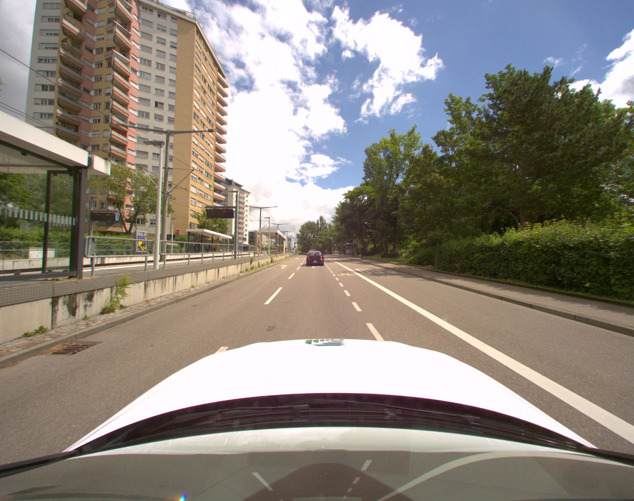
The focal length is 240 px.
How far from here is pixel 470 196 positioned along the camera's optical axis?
1406 cm

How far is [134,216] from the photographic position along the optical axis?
4029 centimetres

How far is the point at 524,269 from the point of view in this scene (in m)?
8.75

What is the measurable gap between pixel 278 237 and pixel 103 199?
3897 centimetres

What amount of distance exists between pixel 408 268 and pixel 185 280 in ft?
45.6

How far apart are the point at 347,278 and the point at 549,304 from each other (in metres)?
7.70

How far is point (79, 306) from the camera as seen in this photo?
15.7 ft

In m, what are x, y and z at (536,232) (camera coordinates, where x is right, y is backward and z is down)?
(7.84, -8.66, -0.59)

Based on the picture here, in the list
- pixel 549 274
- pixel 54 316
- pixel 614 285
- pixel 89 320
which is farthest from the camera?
pixel 549 274

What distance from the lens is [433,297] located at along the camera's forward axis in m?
7.28

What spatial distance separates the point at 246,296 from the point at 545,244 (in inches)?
395

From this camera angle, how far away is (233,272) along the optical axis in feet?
45.3

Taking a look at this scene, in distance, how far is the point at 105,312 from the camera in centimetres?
537

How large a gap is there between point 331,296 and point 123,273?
577 cm

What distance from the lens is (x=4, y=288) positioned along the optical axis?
11.9 feet

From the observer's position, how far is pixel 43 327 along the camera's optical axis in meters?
4.16

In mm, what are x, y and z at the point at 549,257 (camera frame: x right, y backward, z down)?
(7424, -7727, 273)

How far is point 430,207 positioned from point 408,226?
1348 cm

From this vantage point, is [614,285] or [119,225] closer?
[614,285]

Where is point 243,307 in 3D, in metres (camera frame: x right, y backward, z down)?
(-2.08, -6.31, 1.54)

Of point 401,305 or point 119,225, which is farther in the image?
point 119,225

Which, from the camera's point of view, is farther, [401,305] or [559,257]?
[559,257]

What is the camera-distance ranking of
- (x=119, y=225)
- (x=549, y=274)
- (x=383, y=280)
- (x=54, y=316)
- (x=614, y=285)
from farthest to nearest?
(x=119, y=225), (x=383, y=280), (x=549, y=274), (x=614, y=285), (x=54, y=316)
